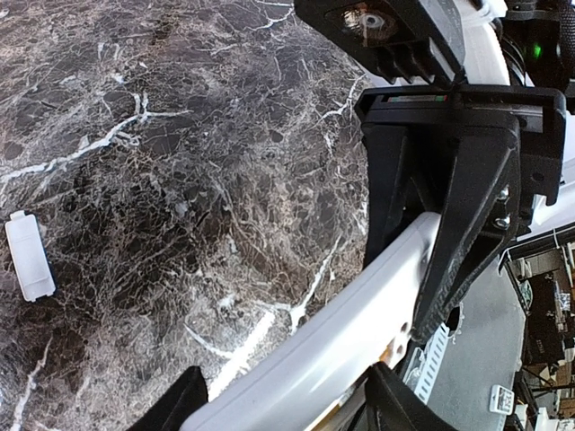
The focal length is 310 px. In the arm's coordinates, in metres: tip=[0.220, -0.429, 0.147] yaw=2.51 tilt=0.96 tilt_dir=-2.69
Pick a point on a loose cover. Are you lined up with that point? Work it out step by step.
Loose cover: at (29, 256)
Spot straight below the gripper: (287, 379)
Error right in the image ≈ -0.116 m
Error up in the image ≈ 0.053 m
Image right, in the arm's axes = (cos(yaw), sin(yaw)) = (cos(2.51), sin(2.51)) = (-0.807, 0.590)
Image up, in the arm's axes = (-sin(yaw), cos(yaw)) = (-0.590, -0.807)
Move = error right × image right + error up × image up = -0.116 × (-0.807, 0.590) + 0.053 × (-0.590, -0.807) = (0.062, -0.111) m
Target = tip + move = (0.220, -0.429) + (0.062, -0.111) = (0.282, -0.540) m
Length of the move = √(0.062² + (-0.111)²) = 0.127 m
Lined up (within 0.02 m)? 0.127 ≥ 0.02, so no
